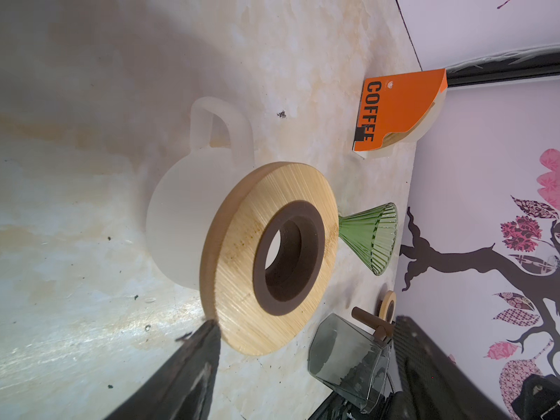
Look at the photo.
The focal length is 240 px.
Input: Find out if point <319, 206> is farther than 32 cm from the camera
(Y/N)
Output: N
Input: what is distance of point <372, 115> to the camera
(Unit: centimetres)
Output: approx. 34.7 cm
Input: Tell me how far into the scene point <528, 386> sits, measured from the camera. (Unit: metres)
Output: approx. 0.249 m
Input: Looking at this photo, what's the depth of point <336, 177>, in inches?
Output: approx. 13.5 in
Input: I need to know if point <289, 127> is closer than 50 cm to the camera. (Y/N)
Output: Y
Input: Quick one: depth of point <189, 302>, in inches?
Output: approx. 8.0 in
